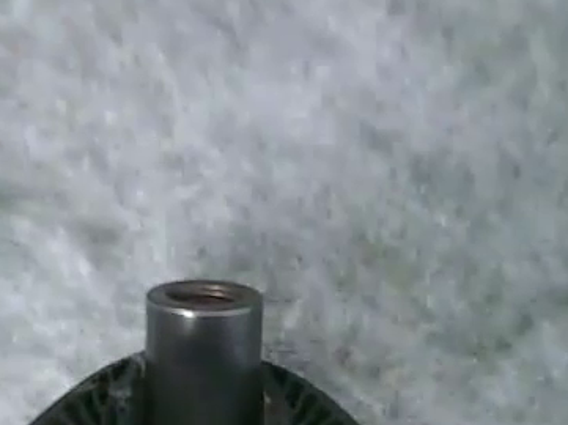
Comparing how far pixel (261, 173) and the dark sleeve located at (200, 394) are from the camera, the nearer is the dark sleeve located at (200, 394).
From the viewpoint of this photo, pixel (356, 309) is 13.8 cm away.
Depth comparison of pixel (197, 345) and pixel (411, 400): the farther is pixel (411, 400).
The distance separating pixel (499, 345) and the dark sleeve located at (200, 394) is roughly 6.6 cm.
